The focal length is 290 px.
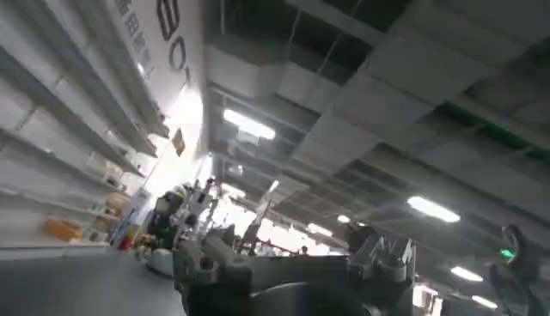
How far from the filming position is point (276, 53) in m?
5.00

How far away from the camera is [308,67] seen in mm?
4868
